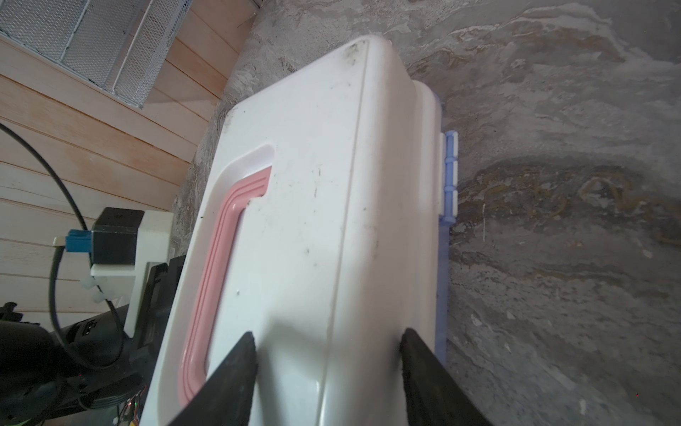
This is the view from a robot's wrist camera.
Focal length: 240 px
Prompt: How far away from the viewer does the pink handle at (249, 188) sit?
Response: 5.6 in

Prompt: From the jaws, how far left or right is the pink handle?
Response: Left 1.7 in

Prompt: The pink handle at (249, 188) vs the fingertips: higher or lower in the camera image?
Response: Higher

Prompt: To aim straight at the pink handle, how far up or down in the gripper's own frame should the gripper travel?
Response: Up 1.3 in

